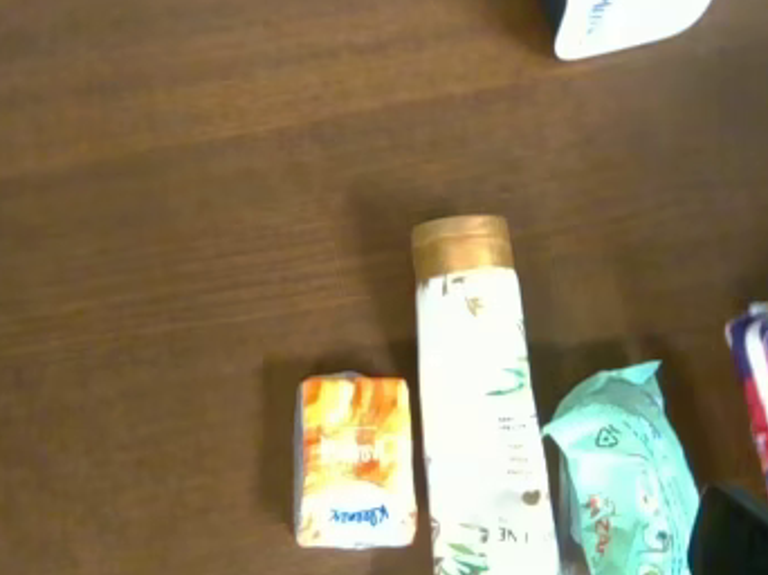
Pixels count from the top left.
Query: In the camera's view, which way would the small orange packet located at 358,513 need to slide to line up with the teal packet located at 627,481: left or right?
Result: right
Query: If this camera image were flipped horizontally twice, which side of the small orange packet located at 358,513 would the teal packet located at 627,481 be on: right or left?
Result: right
